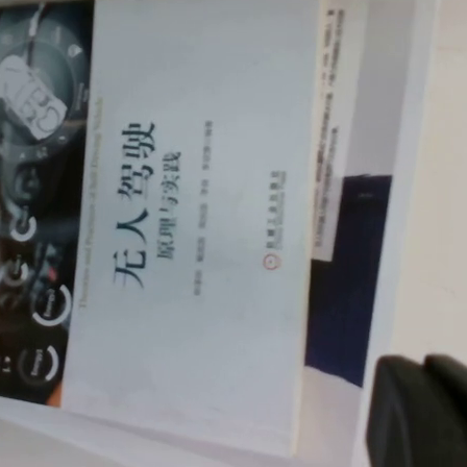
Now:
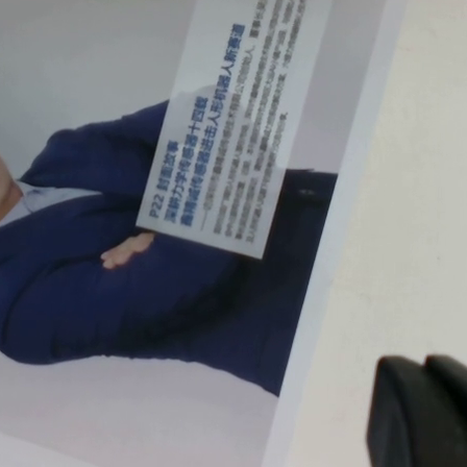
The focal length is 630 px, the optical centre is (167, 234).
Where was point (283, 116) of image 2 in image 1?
[334, 130]
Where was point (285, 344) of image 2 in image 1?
[362, 336]
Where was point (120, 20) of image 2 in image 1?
[183, 71]
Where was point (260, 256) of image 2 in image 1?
[329, 259]
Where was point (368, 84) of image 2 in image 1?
[410, 89]
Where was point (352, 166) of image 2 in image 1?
[405, 165]
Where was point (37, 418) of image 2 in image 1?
[152, 421]
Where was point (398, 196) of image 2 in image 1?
out of view
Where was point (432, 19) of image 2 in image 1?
out of view
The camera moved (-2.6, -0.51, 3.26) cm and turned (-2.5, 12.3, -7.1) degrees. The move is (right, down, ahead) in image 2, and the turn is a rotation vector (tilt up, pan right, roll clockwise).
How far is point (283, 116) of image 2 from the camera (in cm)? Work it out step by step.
Same point in image 1: (334, 130)
Lens distortion: small
Without the rotation = (334, 130) rotated by (2.5, -12.3, 7.1) degrees = (209, 118)
Disparity in x = 209 - 283 = -74 px
Pixels from centre = 209 - 167 = 42 px
Depth = (focal length * move right - pixels from centre * move ahead) / disparity = (630 * (-2.6) - 42 * 3.26) / (-74) = (-1638 - 136.92) / (-74) = -1774.92 / (-74) = 24.0 cm
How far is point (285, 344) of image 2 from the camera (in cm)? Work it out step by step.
Same point in image 1: (362, 336)
Lens distortion: small
Without the rotation = (362, 336) rotated by (2.5, -12.3, 7.1) degrees = (209, 319)
Disparity in x = 209 - 285 = -76 px
Pixels from centre = 209 - 167 = 42 px
Depth = (focal length * move right - pixels from centre * move ahead) / disparity = (630 * (-2.6) - 42 * 3.26) / (-76) = (-1638 - 136.92) / (-76) = -1774.92 / (-76) = 23.4 cm
